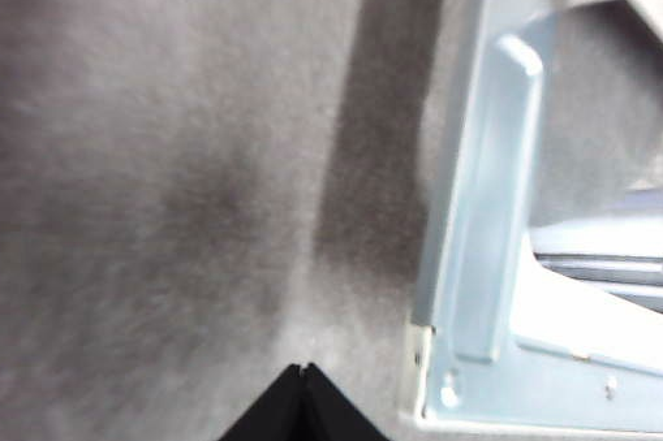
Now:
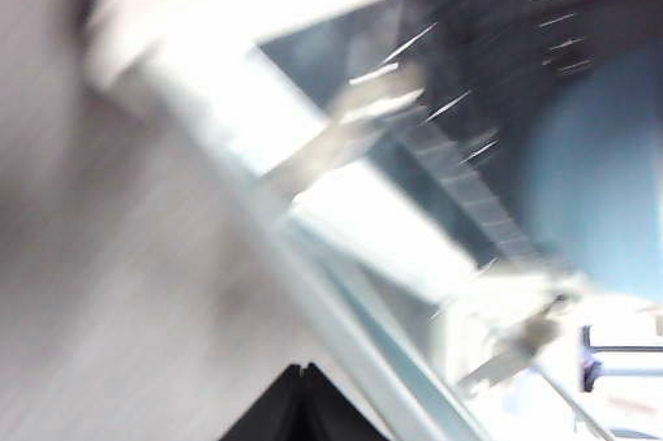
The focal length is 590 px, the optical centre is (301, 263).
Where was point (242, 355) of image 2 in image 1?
[574, 173]
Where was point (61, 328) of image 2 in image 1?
[427, 99]
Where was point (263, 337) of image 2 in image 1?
[594, 158]
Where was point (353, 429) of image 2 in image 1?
on the gripper
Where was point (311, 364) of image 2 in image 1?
on the gripper
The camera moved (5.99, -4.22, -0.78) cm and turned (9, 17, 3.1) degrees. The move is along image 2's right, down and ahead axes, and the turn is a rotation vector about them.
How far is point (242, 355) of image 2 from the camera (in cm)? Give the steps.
Match in image 1: (574, 173)
Lens distortion: small
Without the rotation = (574, 173) rotated by (-9, -17, -3.1) degrees = (378, 262)
Shift in x = 378 - 242 = 136 px
Pixels from centre = 378 - 301 = 77 px
Depth = (focal length * move right - pixels from centre * move ahead) / shift = (590 * 5.99 - 77 * (-0.78)) / 136 = (3534.1 - (-60.06)) / 136 = 3594.16 / 136 = 26.4 cm
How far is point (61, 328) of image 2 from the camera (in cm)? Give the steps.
Match in image 1: (427, 99)
Lens distortion: small
Without the rotation = (427, 99) rotated by (-9, -17, -3.1) degrees = (242, 196)
Shift in x = 242 - 61 = 181 px
Pixels from centre = 242 - 301 = -59 px
Depth = (focal length * move right - pixels from centre * move ahead) / shift = (590 * 5.99 - (-59) * (-0.78)) / 181 = (3534.1 - 46.02) / 181 = 3488.08 / 181 = 19.3 cm
